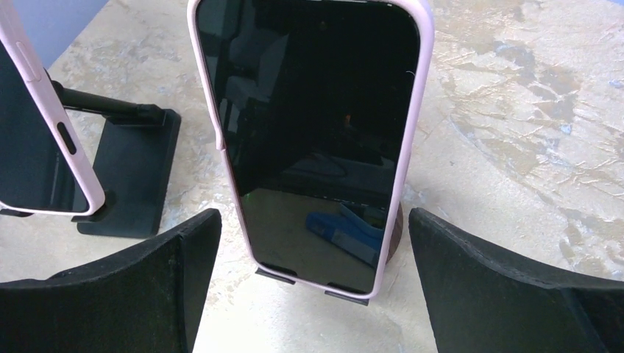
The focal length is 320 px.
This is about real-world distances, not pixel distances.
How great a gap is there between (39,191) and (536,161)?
1.093 ft

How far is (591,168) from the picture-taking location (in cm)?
22.6

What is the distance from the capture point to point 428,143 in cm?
24.8

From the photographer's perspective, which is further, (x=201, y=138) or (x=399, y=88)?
(x=201, y=138)

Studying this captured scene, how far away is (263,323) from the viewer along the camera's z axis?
0.752ft

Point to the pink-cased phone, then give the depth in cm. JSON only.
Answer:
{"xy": [316, 125], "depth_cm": 11.0}

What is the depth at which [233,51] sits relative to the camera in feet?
0.34

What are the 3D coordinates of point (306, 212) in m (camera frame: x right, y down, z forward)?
(-0.005, 0.013, 0.142)

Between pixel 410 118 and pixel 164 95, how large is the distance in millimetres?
270

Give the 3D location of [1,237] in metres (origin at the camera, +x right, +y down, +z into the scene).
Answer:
(-0.280, 0.050, 0.279)

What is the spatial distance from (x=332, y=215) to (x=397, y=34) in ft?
0.25

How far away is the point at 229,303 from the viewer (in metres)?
0.24

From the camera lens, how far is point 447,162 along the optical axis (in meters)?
0.24

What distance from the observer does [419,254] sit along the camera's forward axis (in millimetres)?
137

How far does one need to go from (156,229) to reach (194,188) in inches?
1.76

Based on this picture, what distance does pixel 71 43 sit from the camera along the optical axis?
33.2 cm

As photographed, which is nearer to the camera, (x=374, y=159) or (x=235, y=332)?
(x=374, y=159)

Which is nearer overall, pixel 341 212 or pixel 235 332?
pixel 341 212
